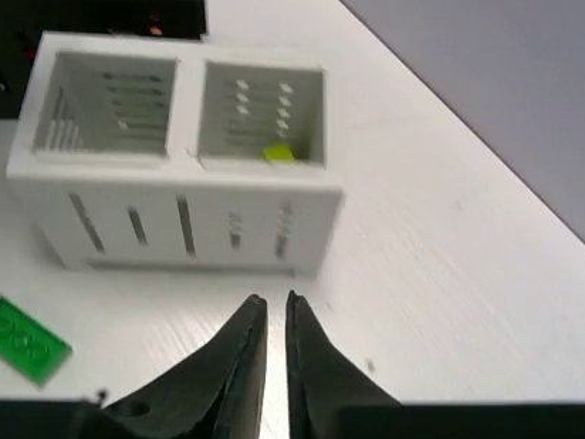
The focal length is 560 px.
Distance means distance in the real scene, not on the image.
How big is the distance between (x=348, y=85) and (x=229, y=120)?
0.545 ft

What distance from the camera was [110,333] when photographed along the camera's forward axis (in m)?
0.397

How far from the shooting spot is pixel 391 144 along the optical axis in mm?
499

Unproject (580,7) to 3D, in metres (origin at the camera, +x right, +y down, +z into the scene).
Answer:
(0.193, -0.142, 0.375)

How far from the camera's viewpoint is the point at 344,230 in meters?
0.453

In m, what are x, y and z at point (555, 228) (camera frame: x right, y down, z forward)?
(0.226, 0.007, 0.473)

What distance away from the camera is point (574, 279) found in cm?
45.1

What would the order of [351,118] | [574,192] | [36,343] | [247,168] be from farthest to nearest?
[351,118] → [574,192] → [36,343] → [247,168]

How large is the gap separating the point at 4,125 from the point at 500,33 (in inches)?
16.23

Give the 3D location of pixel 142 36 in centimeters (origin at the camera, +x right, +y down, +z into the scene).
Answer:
(-10.7, -13.1, 40.6)

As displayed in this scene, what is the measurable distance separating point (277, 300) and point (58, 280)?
16.3 cm

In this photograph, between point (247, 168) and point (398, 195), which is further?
point (398, 195)

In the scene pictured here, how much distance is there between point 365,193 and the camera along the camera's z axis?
47.2 cm

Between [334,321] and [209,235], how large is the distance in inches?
4.68

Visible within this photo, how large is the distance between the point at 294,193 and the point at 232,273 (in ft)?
0.418

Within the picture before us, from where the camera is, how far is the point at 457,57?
1.598 ft

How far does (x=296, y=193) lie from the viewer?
0.324 m

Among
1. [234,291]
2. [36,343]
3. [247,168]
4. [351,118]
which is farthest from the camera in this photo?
[351,118]

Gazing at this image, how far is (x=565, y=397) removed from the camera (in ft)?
1.326

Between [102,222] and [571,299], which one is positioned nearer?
[102,222]

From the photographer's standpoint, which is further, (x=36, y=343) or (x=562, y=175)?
(x=562, y=175)

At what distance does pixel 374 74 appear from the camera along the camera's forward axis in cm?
53.6

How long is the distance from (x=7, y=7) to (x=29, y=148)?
0.126 meters
